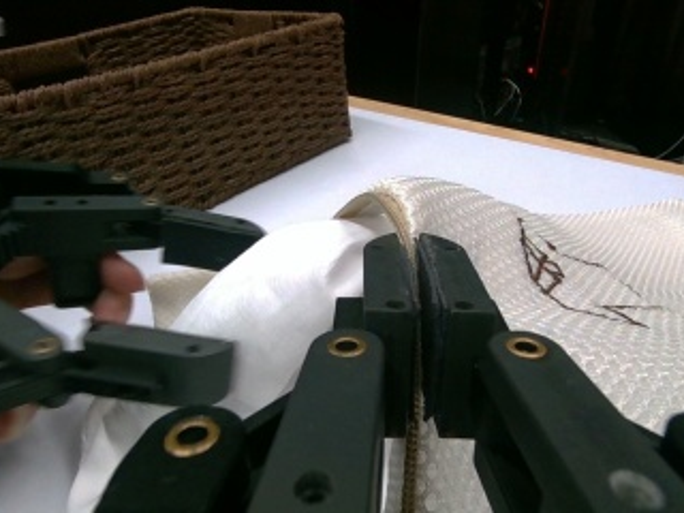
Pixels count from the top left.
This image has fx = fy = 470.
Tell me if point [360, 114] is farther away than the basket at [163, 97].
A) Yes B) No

A

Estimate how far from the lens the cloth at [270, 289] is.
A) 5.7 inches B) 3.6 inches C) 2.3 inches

A

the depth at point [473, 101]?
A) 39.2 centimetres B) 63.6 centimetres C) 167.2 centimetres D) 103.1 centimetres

C

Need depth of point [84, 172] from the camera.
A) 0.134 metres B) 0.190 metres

B

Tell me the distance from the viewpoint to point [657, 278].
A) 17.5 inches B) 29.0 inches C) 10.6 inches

C

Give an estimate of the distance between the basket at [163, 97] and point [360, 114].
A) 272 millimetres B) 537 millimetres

A

